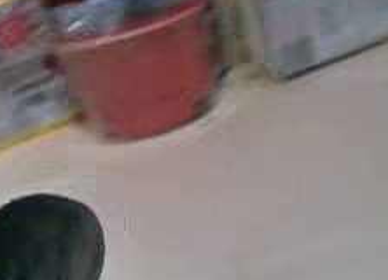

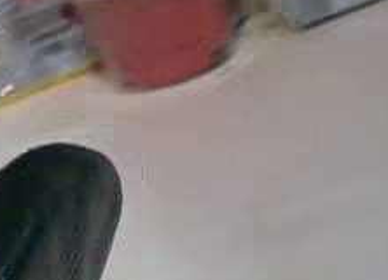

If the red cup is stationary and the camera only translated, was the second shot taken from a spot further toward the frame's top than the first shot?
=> no
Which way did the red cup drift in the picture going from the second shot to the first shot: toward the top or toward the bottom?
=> toward the bottom
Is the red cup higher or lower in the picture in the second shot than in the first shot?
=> higher
